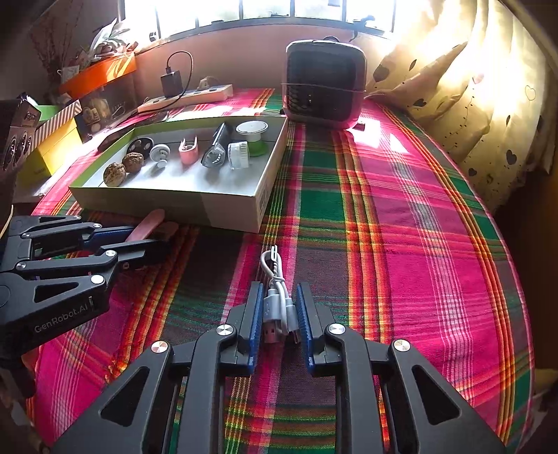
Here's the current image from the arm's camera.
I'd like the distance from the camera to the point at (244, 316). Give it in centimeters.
about 8.7 cm
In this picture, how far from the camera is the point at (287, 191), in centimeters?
about 18.9 cm
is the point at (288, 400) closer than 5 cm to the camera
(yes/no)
no
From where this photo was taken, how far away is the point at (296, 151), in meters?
about 0.235 m
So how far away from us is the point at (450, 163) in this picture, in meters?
about 0.247 m
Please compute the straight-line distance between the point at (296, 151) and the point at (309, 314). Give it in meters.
about 0.198 m
